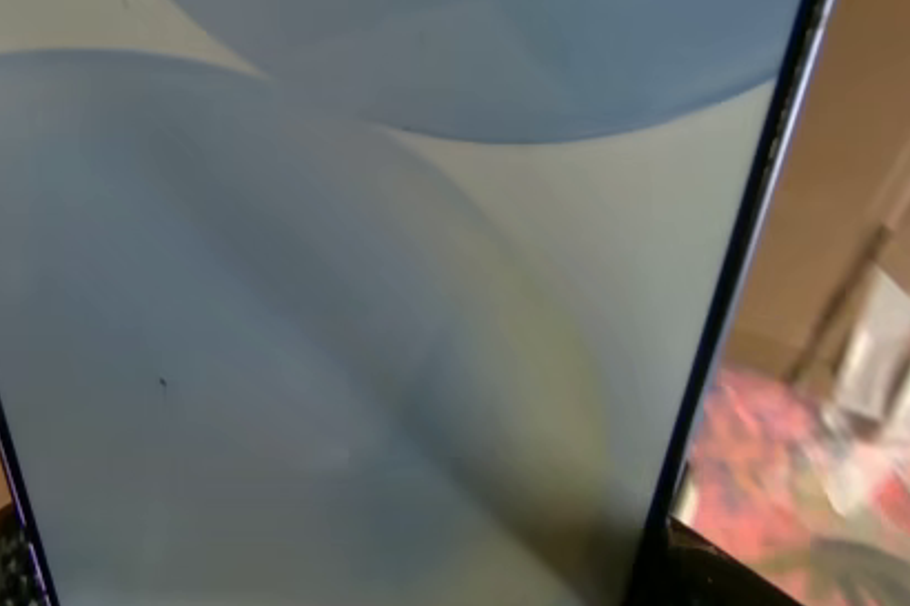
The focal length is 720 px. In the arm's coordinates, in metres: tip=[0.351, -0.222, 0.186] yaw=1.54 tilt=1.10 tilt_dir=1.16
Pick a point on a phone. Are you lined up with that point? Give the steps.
Phone: pixel (345, 134)
Going straight down, the gripper lands at: (343, 544)
Gap right in the image ~ 0.010 m
Gap up in the image ~ 0.055 m
Image right, in the arm's axes = (cos(yaw), sin(yaw)) = (cos(1.54), sin(1.54)) = (0.031, 1.000)
Image up, in the arm's axes = (-sin(yaw), cos(yaw)) = (-1.000, 0.031)
Move = gap right * image right + gap up * image up = 0.010 * (0.031, 1.000) + 0.055 * (-1.000, 0.031) = (-0.055, 0.012) m
Goal = tip + move = (0.351, -0.222) + (-0.055, 0.012) = (0.296, -0.210) m
Length of the move = sqrt((-0.055)**2 + 0.012**2) = 0.056 m
Lined up (within 0.02 m)? 0.056 >= 0.02, so no
